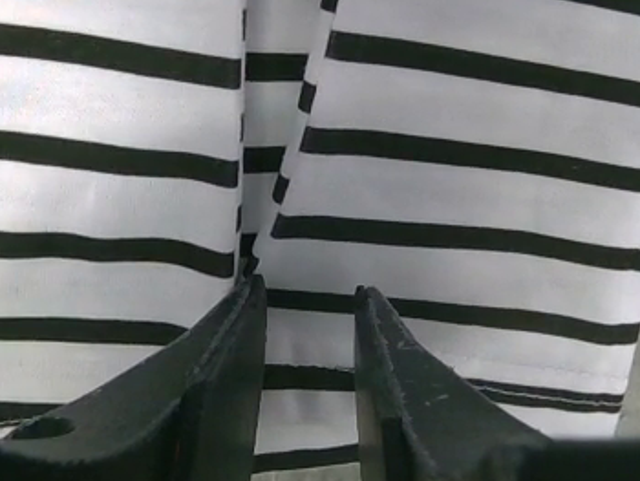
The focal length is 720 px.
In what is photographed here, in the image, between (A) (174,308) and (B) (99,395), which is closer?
(B) (99,395)

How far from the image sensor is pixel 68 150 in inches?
5.10

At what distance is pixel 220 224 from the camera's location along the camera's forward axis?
14.0cm

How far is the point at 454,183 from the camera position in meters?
0.149

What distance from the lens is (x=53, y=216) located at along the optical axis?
0.134 m

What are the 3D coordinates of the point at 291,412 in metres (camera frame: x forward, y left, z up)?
(0.166, 0.006, -0.039)

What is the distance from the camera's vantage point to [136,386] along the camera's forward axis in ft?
0.299

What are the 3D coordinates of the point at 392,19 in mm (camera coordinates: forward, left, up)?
(132, -14, 41)

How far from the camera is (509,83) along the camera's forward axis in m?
0.142

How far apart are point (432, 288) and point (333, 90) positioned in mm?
50

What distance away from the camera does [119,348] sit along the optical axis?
0.147 meters

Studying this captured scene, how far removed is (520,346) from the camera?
170 mm

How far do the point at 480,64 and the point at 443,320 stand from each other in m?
0.058

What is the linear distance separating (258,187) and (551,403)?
0.094 m

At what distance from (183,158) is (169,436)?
0.069 meters

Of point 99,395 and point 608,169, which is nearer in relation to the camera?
point 99,395

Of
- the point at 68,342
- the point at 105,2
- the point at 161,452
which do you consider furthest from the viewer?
the point at 68,342

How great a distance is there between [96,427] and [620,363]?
0.141 meters

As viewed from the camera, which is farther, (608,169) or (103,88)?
(608,169)

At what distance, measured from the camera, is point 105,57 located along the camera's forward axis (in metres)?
0.124

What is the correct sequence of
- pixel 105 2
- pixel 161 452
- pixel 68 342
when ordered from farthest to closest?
pixel 68 342 → pixel 105 2 → pixel 161 452

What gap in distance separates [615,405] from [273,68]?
0.122 m

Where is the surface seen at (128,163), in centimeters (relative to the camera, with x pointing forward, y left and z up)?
(13.2, 3.5, 1.4)
